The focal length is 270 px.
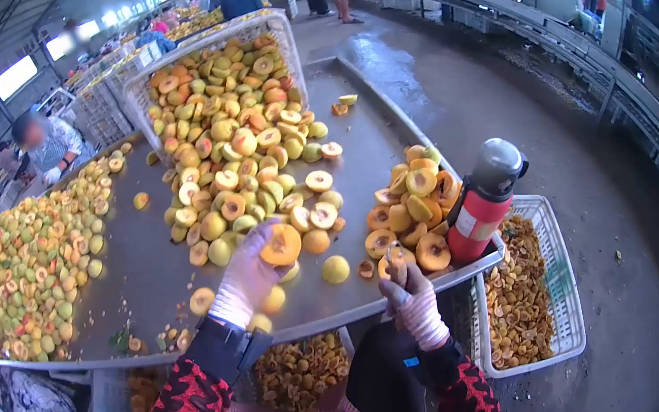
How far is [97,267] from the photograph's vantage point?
61.9 centimetres

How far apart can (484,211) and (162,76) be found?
3.242 ft

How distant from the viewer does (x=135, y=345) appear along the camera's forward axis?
0.466 metres

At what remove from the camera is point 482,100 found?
1684 mm

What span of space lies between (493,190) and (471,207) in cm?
5.5

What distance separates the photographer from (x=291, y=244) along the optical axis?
1.312ft

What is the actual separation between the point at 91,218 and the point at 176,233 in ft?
1.722

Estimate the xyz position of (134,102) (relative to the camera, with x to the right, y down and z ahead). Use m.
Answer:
(-0.564, -0.326, 0.620)

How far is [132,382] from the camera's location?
66.7 cm

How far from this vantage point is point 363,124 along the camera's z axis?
843 mm

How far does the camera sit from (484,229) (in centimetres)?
40.7

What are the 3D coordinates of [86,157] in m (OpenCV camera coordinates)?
(-1.538, -0.358, 1.218)

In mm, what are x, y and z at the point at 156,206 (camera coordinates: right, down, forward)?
(-588, -9, 804)

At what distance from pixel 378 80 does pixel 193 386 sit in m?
1.946

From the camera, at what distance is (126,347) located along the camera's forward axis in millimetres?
458

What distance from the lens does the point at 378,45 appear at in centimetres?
216.6

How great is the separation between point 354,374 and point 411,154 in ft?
1.752

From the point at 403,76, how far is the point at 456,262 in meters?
1.662
